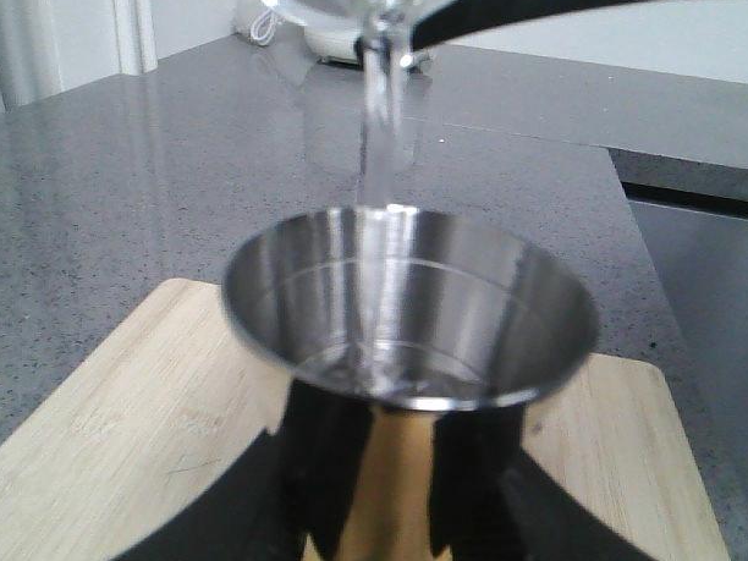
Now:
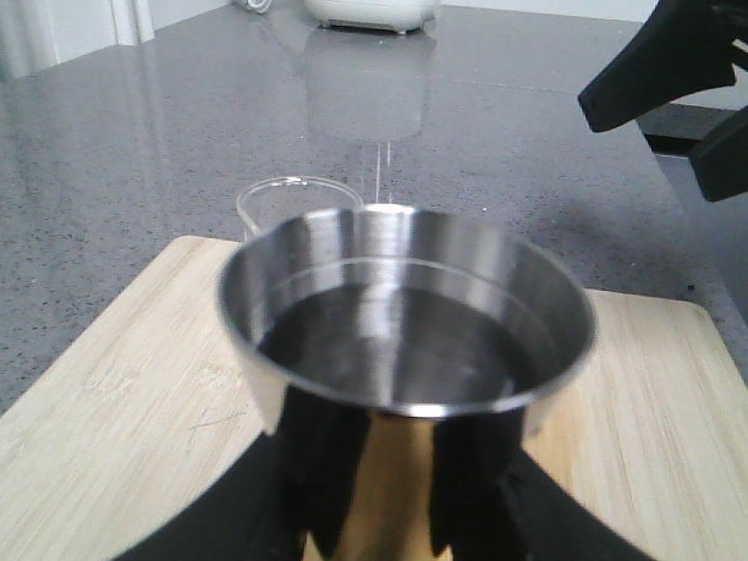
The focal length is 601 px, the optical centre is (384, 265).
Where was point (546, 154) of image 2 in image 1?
[527, 203]
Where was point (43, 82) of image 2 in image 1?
[46, 111]
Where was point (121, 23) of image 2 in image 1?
[125, 52]
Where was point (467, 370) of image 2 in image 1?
moved
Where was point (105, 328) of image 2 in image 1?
[93, 369]
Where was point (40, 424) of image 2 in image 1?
[27, 464]
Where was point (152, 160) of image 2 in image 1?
[147, 196]
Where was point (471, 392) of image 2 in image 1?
moved
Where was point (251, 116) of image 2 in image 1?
[246, 153]
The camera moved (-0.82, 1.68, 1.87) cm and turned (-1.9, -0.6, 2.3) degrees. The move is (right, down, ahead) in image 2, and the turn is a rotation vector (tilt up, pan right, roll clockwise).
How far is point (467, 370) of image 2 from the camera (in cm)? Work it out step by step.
In image 1: it moved, so can't triangulate
Depth by eye ≈ 9.5 cm
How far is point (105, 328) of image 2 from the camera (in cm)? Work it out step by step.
In image 1: (93, 369)
Lens distortion: small
With the camera's turn undone = (93, 369) rotated by (1.9, 0.6, -2.3) degrees = (106, 359)
Disparity in y = 359 - 328 = 31 px
Pixels from centre = 359 - 265 = 94 px
Depth = (focal length * move down - pixels from centre * move ahead) / disparity = (601 * 1.68 - 94 * 1.87) / 31 = (1009.68 - 175.78) / 31 = 833.9 / 31 = 26.9 cm
